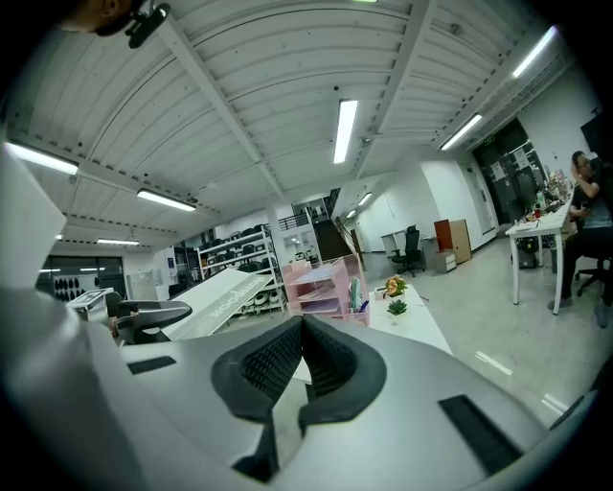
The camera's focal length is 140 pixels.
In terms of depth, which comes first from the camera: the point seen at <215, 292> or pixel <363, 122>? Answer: The nearer one is the point seen at <215, 292>.
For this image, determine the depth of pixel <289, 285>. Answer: Depth: 0.69 m.
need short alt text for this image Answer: Fisheye gripper view of a bright workshop
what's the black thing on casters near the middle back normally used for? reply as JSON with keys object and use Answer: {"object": "office chair", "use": "sitting at a desk"}
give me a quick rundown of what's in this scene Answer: It's a wide fisheye view of a workshop or office space with a ribbed white ceiling and strip lights. A gripper with dark textured jaws fills the foreground, facing a white table with a pink organizer and small potted plants. Behind that are metal shelves, a staircase and an office chair, and a person is at a desk on the right.
